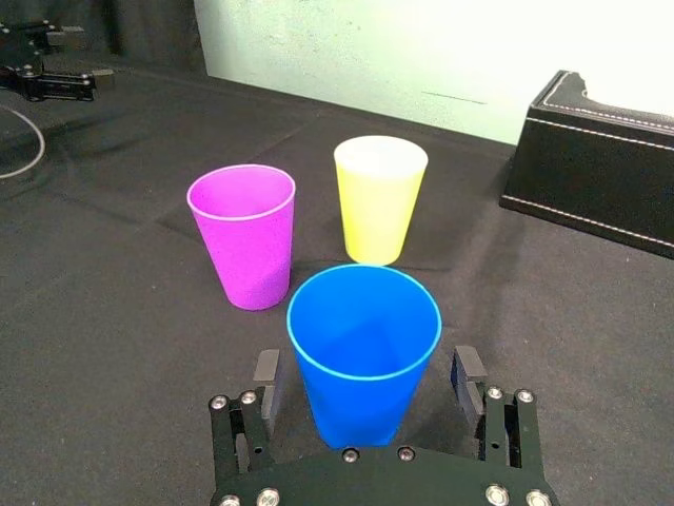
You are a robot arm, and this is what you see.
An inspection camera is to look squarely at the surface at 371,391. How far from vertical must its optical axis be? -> About 83 deg
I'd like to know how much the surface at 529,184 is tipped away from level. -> About 89 deg
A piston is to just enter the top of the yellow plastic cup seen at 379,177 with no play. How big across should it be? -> About 0.060 m
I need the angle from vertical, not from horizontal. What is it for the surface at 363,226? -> About 7 deg
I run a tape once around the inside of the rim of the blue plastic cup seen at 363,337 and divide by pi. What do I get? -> About 0.060 m
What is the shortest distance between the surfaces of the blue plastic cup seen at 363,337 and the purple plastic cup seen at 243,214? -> About 0.056 m
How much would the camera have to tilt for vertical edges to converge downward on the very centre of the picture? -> About 51 deg
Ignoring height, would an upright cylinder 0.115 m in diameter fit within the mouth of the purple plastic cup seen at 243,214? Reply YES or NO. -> NO
